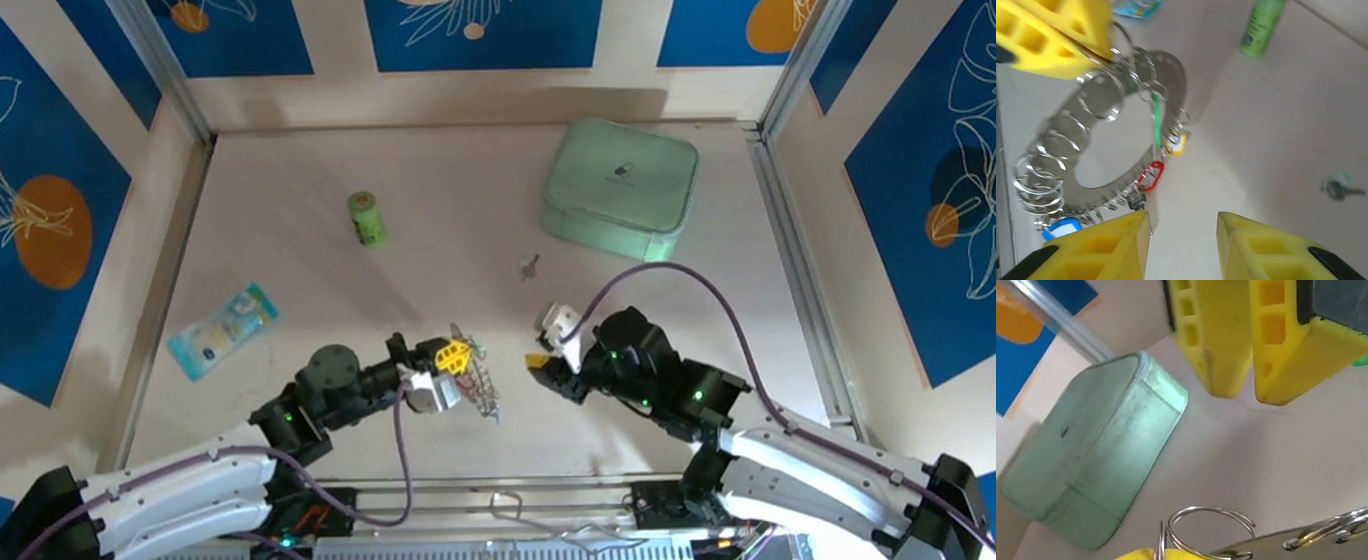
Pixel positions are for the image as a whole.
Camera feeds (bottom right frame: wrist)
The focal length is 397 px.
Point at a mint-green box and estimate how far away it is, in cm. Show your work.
Pixel: (1092, 450)
Edges: (1047, 526), (1147, 354)
Size in the image = sqrt((1147 - 1047)^2 + (526 - 354)^2) = 199 px
True size ≈ 24.2 cm
Depth = focal length * true size / size in the image = 397 * 24.2 / 199 = 48.3 cm
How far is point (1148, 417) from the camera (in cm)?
49.5
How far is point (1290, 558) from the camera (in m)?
0.096
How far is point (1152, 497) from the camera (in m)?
0.462
